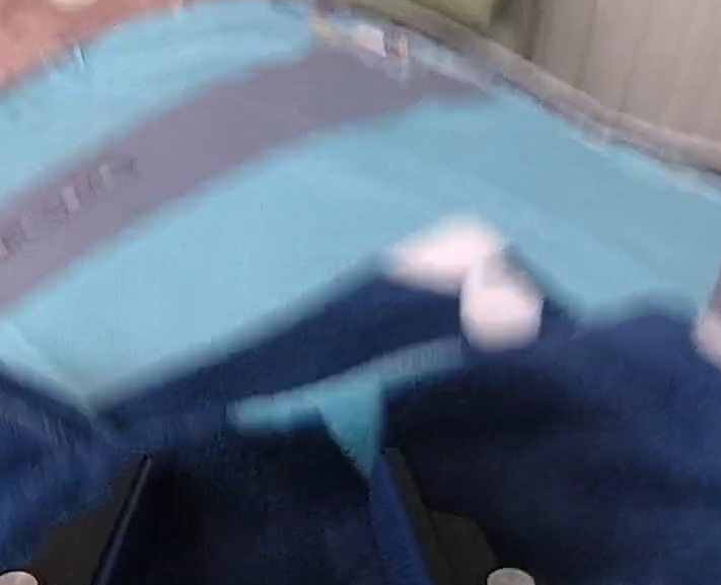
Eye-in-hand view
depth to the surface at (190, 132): 0.423 m
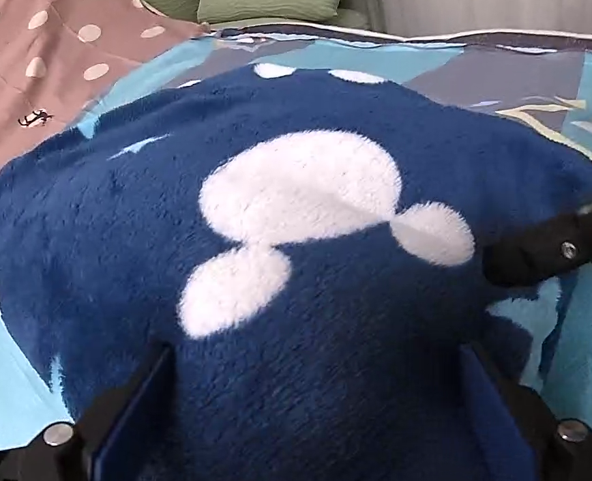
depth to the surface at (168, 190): 0.149 m
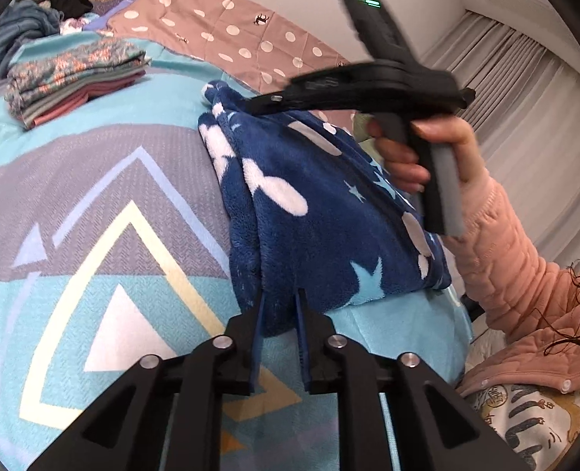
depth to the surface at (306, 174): 0.173 m
